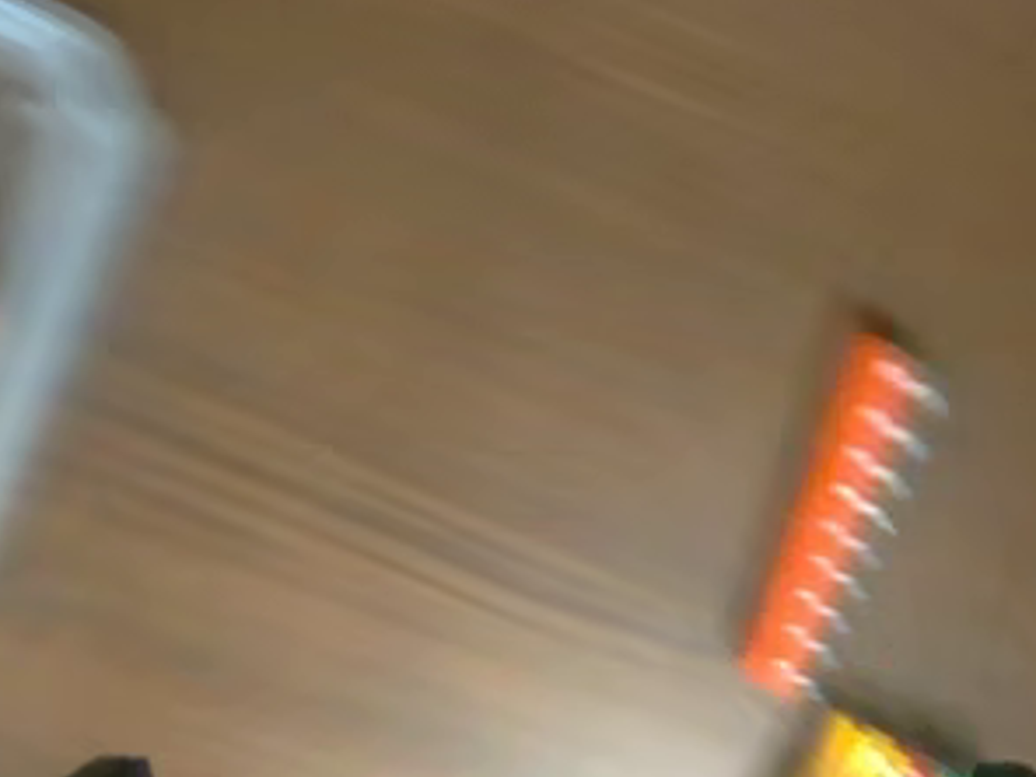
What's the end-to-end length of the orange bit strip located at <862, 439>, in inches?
4.8 inches.
